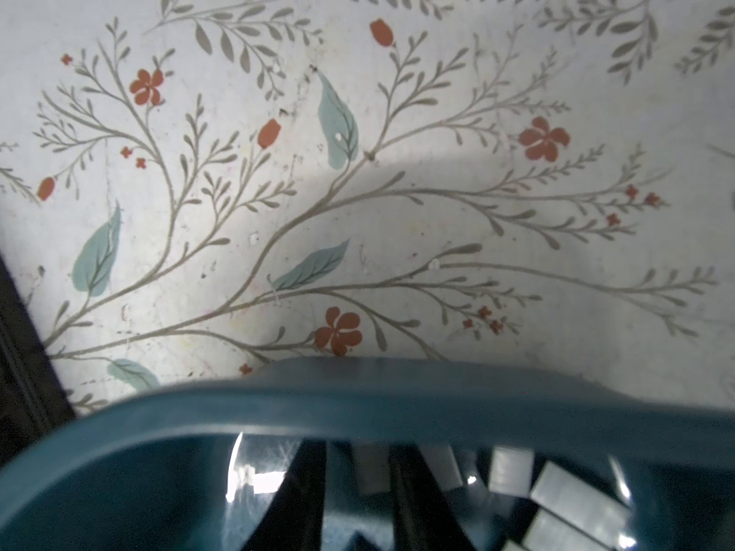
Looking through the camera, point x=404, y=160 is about ten centimetres away.
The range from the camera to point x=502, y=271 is ten centimetres.
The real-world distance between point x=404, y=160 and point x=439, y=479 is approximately ten centimetres.
